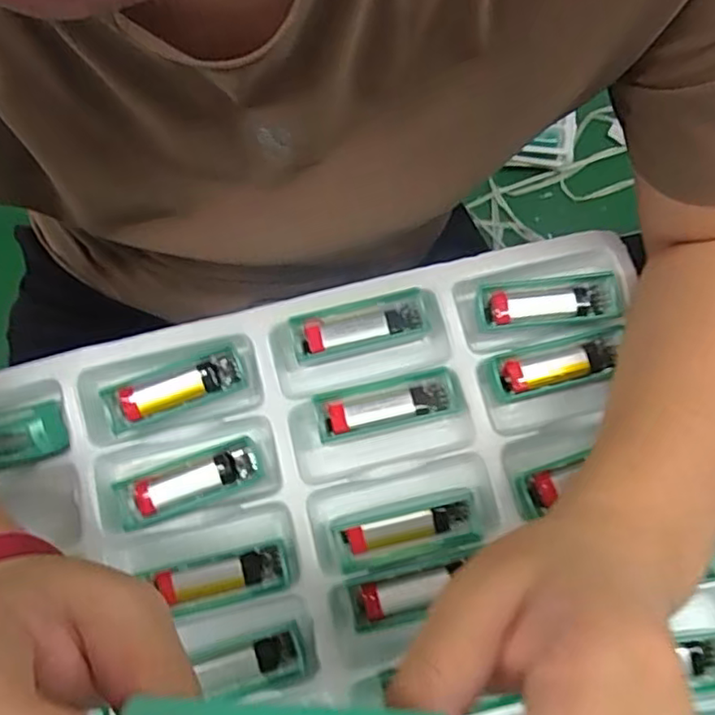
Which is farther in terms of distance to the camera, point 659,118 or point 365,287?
point 365,287

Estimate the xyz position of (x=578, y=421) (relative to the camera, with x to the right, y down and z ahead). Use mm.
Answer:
(129, 37, 362)

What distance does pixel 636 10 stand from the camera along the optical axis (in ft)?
0.751

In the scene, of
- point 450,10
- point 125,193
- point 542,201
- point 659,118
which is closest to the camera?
point 450,10

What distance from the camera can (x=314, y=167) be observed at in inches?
13.09

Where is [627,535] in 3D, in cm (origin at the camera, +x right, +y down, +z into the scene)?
(8.9, 5.9, 20.4)

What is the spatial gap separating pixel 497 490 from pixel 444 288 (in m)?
0.118

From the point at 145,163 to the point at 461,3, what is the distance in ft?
0.541

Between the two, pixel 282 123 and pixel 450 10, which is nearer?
pixel 450 10

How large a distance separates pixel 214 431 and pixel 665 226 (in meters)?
0.279

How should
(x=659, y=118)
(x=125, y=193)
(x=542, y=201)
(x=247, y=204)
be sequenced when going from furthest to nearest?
1. (x=542, y=201)
2. (x=247, y=204)
3. (x=125, y=193)
4. (x=659, y=118)

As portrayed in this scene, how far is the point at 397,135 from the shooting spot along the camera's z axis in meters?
0.307

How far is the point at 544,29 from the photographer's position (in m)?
0.246

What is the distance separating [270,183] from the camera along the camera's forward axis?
1.117 ft

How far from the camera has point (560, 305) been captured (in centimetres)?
36.2

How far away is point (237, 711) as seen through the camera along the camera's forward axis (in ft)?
0.480

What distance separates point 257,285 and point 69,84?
0.210 meters

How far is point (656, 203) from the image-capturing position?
350mm

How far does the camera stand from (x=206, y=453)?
1.144ft

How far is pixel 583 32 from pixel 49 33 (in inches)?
8.02

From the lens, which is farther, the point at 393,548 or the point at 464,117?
the point at 393,548

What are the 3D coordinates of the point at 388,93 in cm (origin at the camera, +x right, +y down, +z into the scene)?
(1.4, -12.2, 28.4)

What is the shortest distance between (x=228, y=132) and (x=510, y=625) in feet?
0.823
